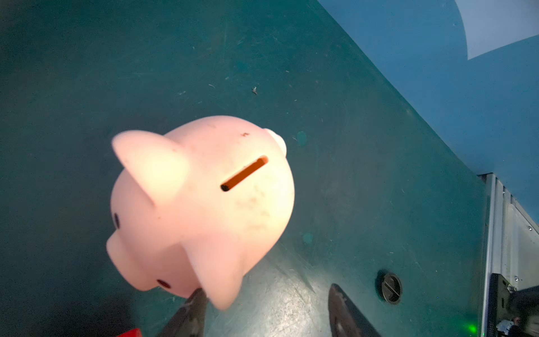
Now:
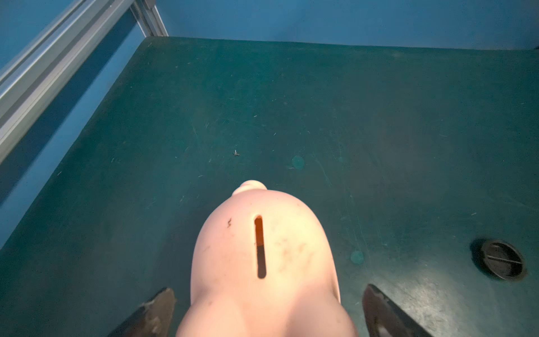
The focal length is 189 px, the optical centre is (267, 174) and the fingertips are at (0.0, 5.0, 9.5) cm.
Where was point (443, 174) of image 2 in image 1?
[388, 216]
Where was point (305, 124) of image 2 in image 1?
[322, 111]
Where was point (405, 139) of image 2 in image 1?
[380, 177]
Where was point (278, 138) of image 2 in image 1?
[296, 106]
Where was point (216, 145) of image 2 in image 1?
[240, 69]
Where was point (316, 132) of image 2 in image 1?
[327, 124]
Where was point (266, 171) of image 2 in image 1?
[273, 126]
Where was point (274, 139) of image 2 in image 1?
[292, 104]
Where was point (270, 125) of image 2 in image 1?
[295, 89]
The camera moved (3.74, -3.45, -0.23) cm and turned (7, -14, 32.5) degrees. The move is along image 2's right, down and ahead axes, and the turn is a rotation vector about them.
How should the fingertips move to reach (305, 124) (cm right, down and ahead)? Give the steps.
Match in image 1: (322, 111)
Lens distortion: small, but non-square pixels can throw off triangulation
Estimated depth ≈ 25.5 cm
Right of the camera ≈ 5.2 cm
Down from the camera ≈ -6.4 cm
From the fingertips = (right, down, depth) - fingertips = (5.2, -6.4, 25.5) - (0.0, 5.0, 9.5) = (5.2, -11.4, 16.0) cm
Between the fingers? no
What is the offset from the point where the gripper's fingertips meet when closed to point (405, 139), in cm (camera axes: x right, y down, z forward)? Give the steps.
Match in image 1: (380, 177)
Lens distortion: small
With the camera's turn undone = (380, 177) rotated by (-7, 14, -32.5) degrees = (437, 115)
Disparity in x = 437 - 405 = 32 px
Pixels from centre = 437 - 267 = 170 px
Depth = (focal length * move right - pixels from centre * move ahead) / disparity = (189 * 3.74 - 170 * (-0.23)) / 32 = (706.86 - (-39.1)) / 32 = 745.96 / 32 = 23.3 cm
Right of the camera ≈ 17.1 cm
Down from the camera ≈ -4.1 cm
From the fingertips = (right, down, depth) - fingertips = (17.1, -4.1, 23.3) - (0.0, 5.0, 9.5) = (17.1, -9.1, 13.8) cm
Between the fingers? no
